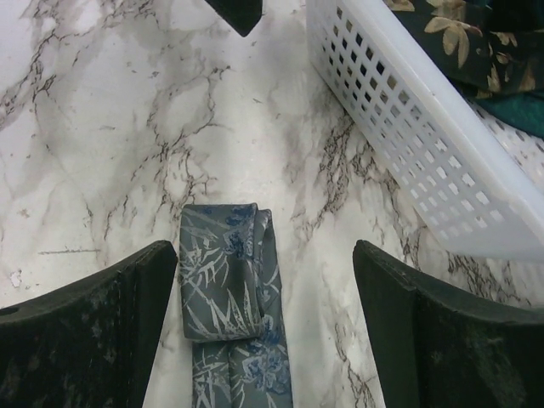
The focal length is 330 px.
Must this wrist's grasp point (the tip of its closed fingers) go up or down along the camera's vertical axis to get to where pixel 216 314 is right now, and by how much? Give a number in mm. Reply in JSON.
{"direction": "down", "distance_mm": 30}

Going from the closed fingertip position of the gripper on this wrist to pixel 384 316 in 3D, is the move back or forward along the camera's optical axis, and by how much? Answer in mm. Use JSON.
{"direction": "back", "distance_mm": 43}

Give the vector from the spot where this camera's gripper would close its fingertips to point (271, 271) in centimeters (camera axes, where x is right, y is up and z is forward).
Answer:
(0.4, -1.5, 3.0)

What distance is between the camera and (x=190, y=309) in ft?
0.496

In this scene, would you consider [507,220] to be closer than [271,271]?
Yes

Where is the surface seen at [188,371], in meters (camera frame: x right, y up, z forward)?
(-0.046, -0.088, 0.176)

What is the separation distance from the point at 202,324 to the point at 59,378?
8.3 cm

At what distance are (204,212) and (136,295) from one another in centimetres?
6.9

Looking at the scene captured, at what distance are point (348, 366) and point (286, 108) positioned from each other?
0.178 metres

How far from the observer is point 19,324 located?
6.1 centimetres

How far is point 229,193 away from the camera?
0.711ft

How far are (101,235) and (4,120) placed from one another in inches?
3.96

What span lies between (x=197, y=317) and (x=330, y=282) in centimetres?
8.9

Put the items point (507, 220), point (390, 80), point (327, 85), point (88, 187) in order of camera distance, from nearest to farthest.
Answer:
point (507, 220) → point (390, 80) → point (88, 187) → point (327, 85)

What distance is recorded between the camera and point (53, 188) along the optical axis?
0.650 feet

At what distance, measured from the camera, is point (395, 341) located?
9.7 cm

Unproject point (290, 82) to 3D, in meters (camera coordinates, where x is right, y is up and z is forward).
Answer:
(0.012, 0.096, 0.257)

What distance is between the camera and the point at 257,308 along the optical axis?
152 mm

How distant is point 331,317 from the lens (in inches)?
7.84

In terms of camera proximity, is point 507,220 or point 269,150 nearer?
point 507,220

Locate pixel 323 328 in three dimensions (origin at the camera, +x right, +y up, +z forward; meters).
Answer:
(0.029, -0.072, 0.196)

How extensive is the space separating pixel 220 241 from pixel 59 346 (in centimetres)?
9.5

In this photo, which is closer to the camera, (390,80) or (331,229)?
(390,80)

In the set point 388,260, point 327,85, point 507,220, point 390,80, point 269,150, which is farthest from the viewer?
point 327,85

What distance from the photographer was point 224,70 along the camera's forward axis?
25.1 cm

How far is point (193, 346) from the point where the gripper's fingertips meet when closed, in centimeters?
6.5

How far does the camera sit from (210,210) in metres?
0.174
